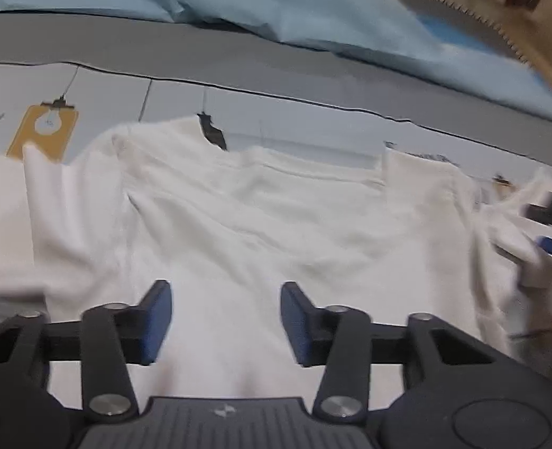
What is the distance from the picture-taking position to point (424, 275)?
0.372 metres

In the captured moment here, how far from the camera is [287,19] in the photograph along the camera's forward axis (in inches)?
22.55

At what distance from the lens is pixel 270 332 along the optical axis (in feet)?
0.952

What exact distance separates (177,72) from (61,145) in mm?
188

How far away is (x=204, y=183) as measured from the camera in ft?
1.196

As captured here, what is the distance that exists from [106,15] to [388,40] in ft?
1.527

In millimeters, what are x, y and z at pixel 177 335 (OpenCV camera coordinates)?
(-68, 80, 268)

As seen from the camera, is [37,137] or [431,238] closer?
[37,137]

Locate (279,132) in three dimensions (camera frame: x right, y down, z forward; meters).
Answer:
(0.005, -0.103, 0.440)

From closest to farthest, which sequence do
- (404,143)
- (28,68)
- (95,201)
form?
(95,201)
(28,68)
(404,143)

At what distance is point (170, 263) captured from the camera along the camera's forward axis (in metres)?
0.305

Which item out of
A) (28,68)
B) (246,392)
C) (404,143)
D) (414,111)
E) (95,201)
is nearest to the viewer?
(246,392)

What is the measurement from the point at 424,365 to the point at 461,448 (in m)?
0.026

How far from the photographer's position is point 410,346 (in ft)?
0.291

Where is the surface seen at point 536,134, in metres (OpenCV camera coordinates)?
(0.553, -0.173, 0.679)

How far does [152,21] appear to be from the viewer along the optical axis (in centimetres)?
52.8

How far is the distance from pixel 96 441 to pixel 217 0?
616 mm

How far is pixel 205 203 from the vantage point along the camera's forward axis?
0.352 m

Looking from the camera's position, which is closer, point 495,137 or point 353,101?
point 353,101

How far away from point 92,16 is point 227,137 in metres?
0.334

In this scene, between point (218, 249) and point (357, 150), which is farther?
point (357, 150)

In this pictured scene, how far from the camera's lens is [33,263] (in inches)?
10.44

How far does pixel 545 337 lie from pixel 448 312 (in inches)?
6.07
